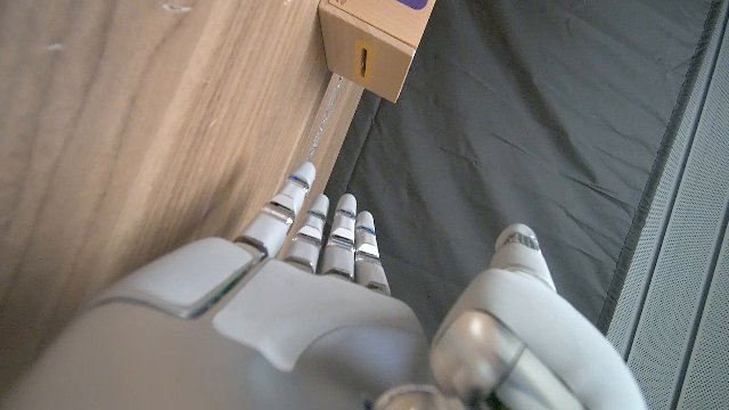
> Of the spot at pixel (x=605, y=125) and the spot at pixel (x=381, y=57), which lies nearer to the camera?
the spot at pixel (x=381, y=57)
> Work out how far the spot at pixel (x=664, y=170) is from the camera's viewpoint. Give it in metres. Roughly is fine.
0.72 m
> What distance is the spot at pixel (x=434, y=95) from the camera at, in metres? Roughly is fine.
0.67 m
> Please compute the straight-line distance between the spot at pixel (x=664, y=170) and the spot at pixel (x=338, y=62). Give it in metres. Roughly is fine.
0.98 m
